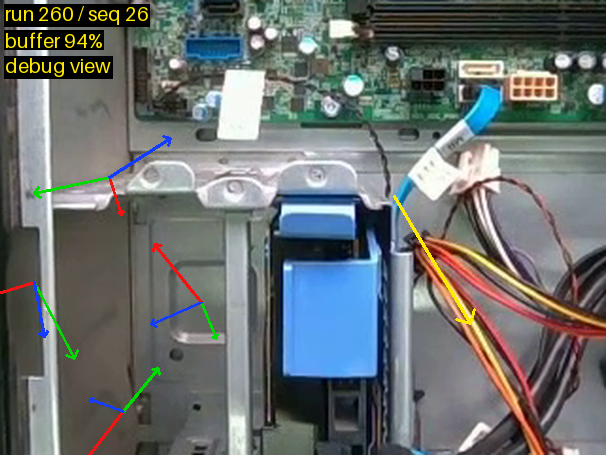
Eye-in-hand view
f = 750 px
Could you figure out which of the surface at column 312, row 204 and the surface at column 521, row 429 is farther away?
surface at column 521, row 429
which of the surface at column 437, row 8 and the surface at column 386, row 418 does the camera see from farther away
surface at column 437, row 8
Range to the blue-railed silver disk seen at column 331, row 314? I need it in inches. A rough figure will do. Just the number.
7
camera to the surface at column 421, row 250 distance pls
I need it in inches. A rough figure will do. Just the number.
11
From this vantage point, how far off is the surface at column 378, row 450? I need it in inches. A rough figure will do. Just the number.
6
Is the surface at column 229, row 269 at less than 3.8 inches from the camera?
No.
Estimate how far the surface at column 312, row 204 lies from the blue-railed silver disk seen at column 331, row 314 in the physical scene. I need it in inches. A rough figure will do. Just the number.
1
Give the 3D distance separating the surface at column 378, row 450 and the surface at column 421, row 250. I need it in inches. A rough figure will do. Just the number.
5
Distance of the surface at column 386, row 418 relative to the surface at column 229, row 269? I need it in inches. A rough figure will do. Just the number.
2
